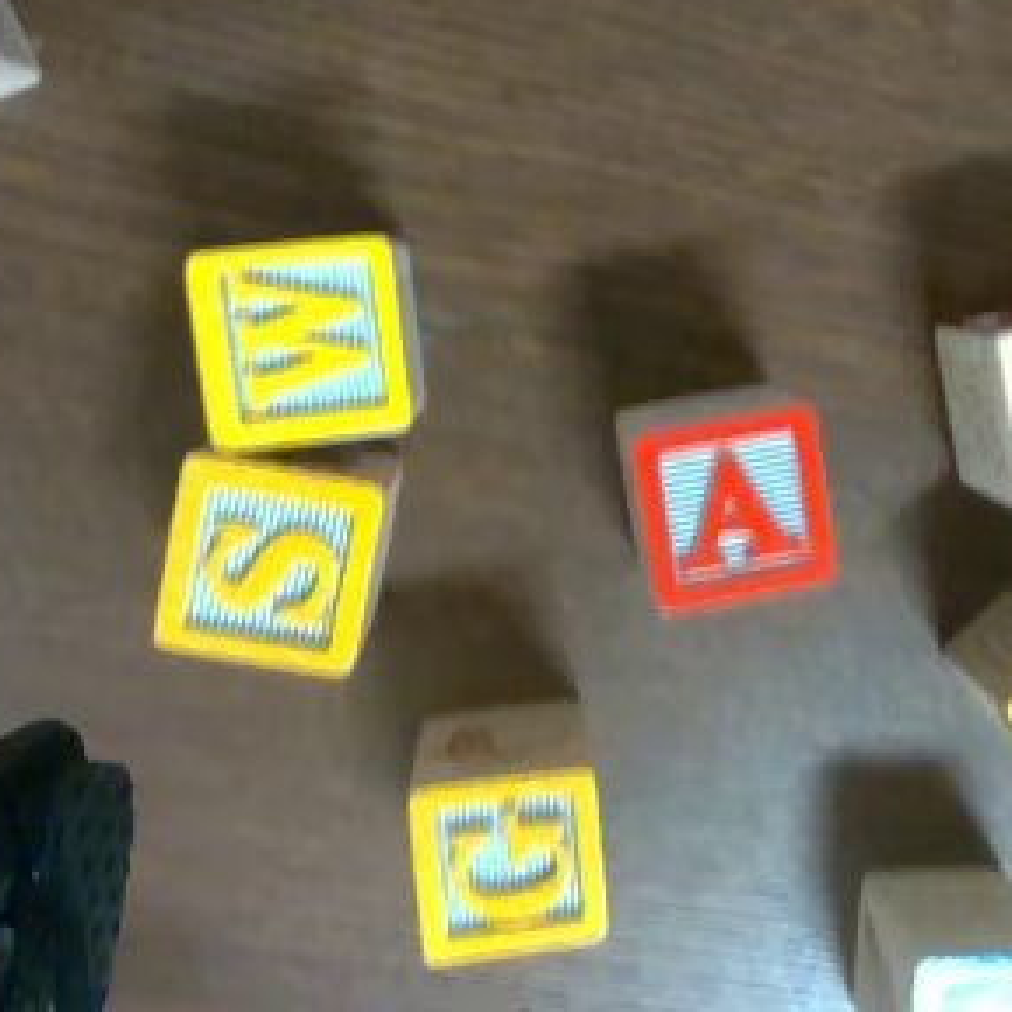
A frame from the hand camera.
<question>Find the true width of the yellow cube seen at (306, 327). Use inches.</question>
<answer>The yellow cube seen at (306, 327): about 1.3 in.</answer>
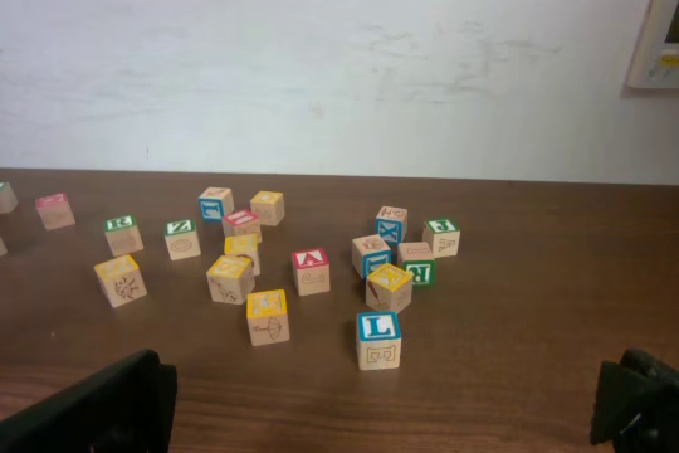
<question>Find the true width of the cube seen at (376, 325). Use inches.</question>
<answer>The cube seen at (376, 325): about 1.2 in.</answer>
